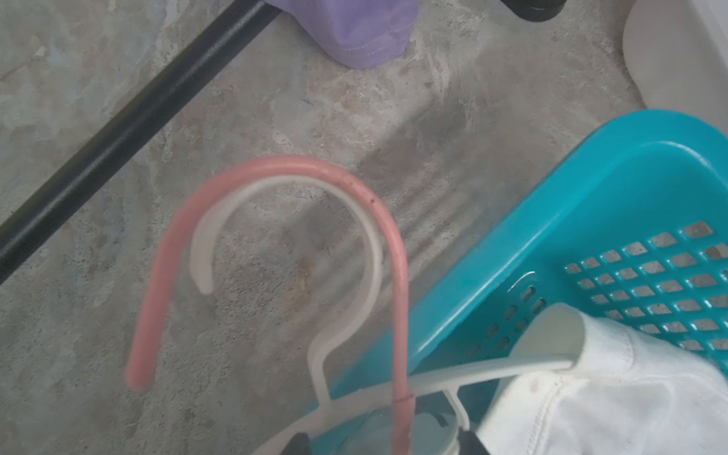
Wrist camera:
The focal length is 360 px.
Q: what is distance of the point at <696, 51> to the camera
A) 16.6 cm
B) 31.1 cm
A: A
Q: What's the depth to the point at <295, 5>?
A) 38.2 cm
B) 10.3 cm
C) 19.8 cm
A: C
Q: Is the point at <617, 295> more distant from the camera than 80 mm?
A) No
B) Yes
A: B
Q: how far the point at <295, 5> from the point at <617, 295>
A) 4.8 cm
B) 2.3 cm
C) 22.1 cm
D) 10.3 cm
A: C
